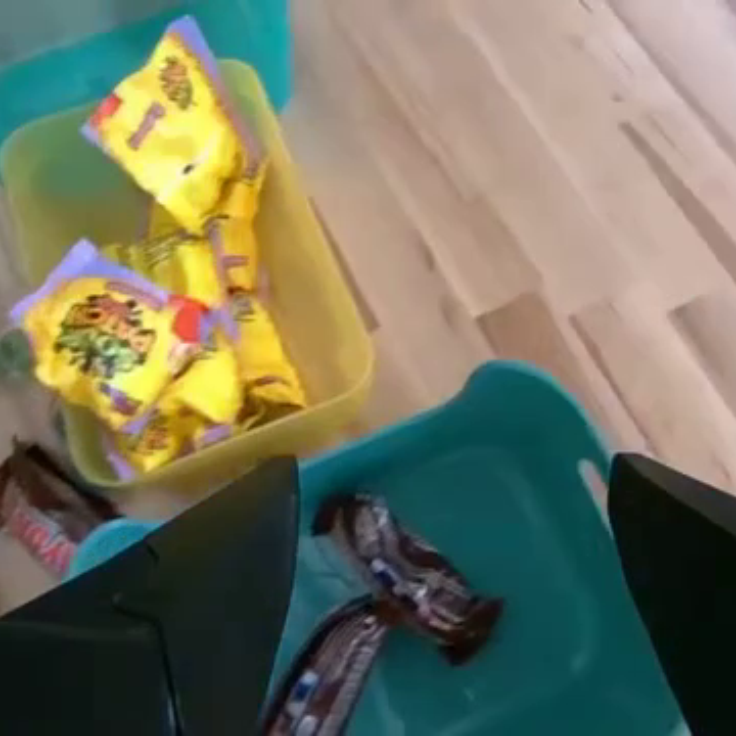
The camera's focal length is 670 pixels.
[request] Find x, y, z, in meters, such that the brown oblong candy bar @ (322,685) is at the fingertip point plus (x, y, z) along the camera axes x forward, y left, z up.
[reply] (0.144, 0.041, -0.103)
